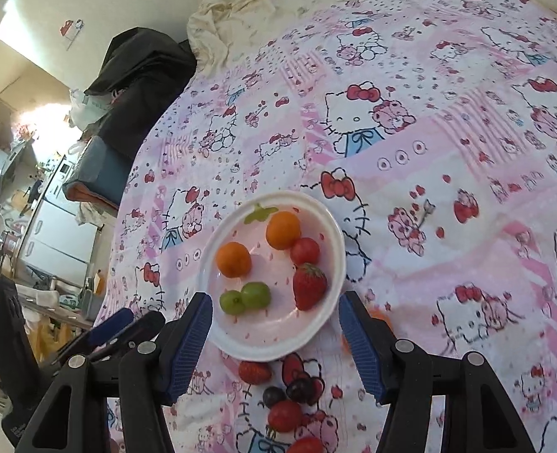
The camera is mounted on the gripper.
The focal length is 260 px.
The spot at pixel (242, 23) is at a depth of 90.7 centimeters.
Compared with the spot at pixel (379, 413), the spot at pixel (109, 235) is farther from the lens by 196.0 centimeters.
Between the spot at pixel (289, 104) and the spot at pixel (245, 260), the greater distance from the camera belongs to the spot at pixel (289, 104).
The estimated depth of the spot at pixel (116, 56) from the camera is 85.0 centimeters.
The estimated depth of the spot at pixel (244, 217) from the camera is 33.8 centimeters.
